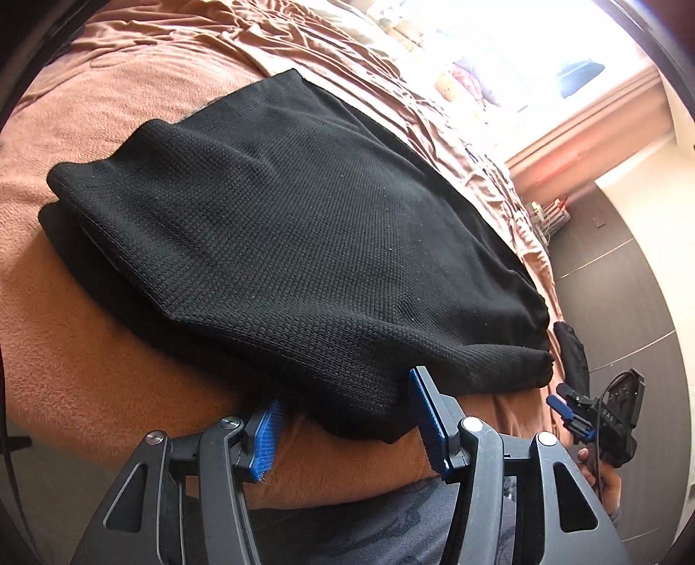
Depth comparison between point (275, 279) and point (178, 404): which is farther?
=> Point (275, 279).
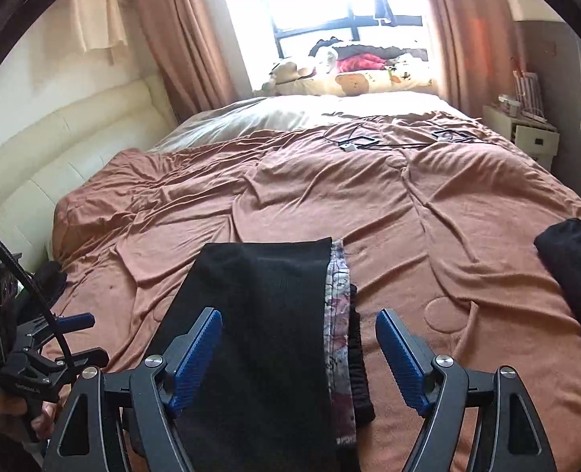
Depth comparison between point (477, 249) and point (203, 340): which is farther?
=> Point (477, 249).
